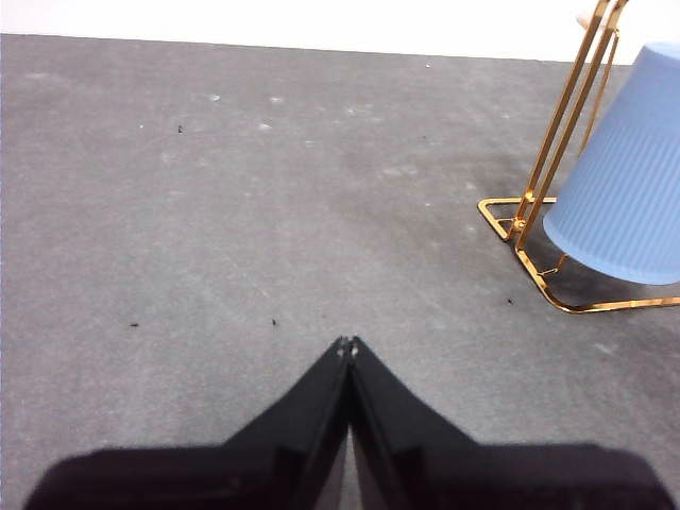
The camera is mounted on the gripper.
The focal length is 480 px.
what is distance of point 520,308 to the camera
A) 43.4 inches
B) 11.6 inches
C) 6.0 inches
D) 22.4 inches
B

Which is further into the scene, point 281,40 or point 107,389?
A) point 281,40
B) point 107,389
A

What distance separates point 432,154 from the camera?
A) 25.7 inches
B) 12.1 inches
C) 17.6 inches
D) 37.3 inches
C

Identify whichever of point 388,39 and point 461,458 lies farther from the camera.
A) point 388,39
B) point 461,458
A

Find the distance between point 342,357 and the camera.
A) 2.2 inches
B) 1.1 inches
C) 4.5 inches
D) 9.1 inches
C

